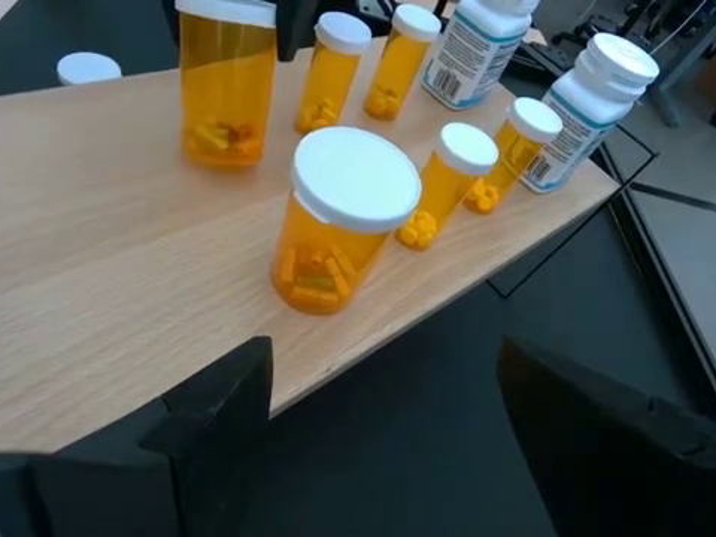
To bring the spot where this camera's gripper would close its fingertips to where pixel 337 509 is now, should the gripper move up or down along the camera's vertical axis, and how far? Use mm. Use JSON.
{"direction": "down", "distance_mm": 130}

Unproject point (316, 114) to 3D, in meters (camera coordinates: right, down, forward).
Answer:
(-0.023, -0.085, 0.263)

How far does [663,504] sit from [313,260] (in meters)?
0.131

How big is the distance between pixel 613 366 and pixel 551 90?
280mm

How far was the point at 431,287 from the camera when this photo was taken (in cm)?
23.2

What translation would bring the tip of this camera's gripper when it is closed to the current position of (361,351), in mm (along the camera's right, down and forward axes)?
(-5, 15, 89)

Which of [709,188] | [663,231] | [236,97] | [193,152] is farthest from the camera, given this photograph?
[709,188]

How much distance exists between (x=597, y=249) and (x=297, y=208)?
469 mm

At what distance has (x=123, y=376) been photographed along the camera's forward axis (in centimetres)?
16.3

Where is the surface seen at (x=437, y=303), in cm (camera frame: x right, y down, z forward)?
(3.7, 1.6, 22.7)

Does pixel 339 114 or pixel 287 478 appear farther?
pixel 287 478

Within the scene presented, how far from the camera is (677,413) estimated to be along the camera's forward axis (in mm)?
70

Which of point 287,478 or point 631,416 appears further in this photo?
point 287,478

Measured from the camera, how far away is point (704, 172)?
2.653 m

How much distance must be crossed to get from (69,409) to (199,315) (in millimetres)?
54

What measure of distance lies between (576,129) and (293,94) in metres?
0.163

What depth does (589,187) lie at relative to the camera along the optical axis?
328 mm

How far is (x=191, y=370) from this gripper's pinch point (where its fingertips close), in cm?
9.3

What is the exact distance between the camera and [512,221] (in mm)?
281

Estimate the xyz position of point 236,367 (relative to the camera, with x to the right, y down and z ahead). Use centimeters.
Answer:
(-2.2, 1.8, 8.6)

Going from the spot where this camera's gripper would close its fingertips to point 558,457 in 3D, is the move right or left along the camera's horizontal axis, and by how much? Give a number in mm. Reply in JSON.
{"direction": "right", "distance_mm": 28}

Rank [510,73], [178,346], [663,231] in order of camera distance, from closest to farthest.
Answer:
[178,346]
[510,73]
[663,231]

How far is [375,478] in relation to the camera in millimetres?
315

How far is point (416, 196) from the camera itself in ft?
0.540

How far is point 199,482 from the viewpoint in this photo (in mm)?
65

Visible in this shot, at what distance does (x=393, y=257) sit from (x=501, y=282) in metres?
0.255

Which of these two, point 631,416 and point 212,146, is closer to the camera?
point 631,416
